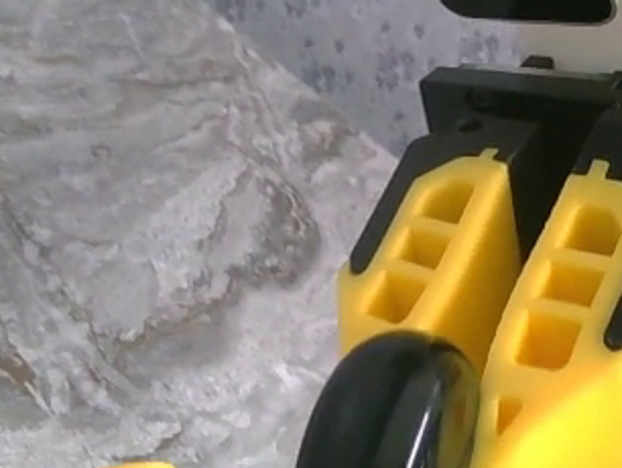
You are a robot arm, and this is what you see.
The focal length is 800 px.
How far off is the point at (64, 161) from whoever took this picture?
A: 528 millimeters
B: 797 millimeters
-> A
Estimate, in the real 3D scene, the distance from the point at (232, 320) to the point at (57, 346).
A: 194 millimeters
B: 104 millimeters
C: 56 millimeters
D: 362 millimeters
-> B
Say the depth of the point at (285, 263).
A: 557 millimeters
B: 920 millimeters
-> A
